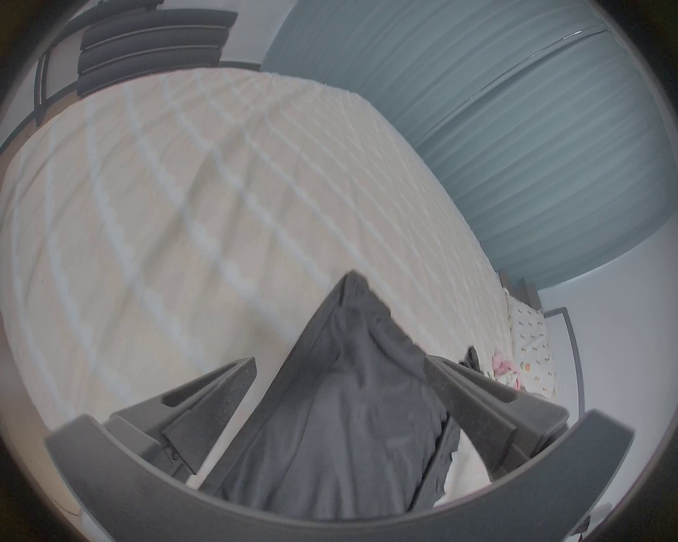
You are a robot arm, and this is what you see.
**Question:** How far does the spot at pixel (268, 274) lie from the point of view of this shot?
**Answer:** 18.8 cm.

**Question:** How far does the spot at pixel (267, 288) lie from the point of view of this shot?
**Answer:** 18.3 cm.

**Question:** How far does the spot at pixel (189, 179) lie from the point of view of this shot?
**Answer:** 16.1 cm.

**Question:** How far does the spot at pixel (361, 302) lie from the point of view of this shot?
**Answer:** 23.4 cm.

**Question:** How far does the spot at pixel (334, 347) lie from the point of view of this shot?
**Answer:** 19.5 cm.

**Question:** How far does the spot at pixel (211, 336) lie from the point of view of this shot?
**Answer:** 13.7 cm.

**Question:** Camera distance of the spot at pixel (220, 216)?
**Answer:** 17.6 cm.

